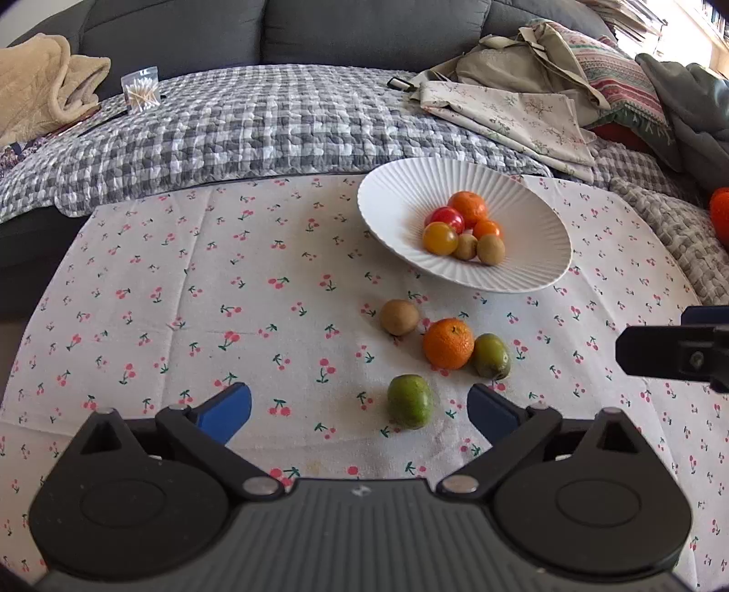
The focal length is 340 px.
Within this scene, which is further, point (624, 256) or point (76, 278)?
point (624, 256)

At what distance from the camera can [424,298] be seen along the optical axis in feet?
0.924

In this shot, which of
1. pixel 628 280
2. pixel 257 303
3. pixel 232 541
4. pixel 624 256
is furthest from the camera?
pixel 624 256

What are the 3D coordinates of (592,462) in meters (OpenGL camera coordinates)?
(0.052, -0.035, -0.057)

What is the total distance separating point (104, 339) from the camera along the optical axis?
230 mm

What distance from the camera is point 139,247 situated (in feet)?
1.000

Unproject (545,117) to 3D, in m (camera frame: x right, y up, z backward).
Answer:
(0.343, 0.352, -0.490)

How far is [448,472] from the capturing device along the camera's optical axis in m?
0.190

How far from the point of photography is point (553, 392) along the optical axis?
227 mm

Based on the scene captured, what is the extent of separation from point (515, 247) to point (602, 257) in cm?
15.0

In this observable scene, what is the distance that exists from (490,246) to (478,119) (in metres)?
0.271

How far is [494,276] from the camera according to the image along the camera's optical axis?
0.266 metres

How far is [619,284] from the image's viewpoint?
0.313 metres

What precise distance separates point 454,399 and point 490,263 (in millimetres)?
130

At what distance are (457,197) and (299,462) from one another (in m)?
0.278

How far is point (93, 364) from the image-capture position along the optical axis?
213 mm

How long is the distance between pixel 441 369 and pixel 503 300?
100 millimetres

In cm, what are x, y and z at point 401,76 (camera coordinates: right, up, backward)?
(9.7, 54.4, -66.5)

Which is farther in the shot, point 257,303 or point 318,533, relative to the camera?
point 257,303

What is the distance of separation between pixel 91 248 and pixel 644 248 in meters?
0.712

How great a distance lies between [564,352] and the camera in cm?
25.1

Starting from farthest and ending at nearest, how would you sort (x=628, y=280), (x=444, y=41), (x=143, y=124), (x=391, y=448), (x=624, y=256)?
(x=444, y=41) → (x=143, y=124) → (x=624, y=256) → (x=628, y=280) → (x=391, y=448)

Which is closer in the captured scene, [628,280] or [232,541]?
[232,541]
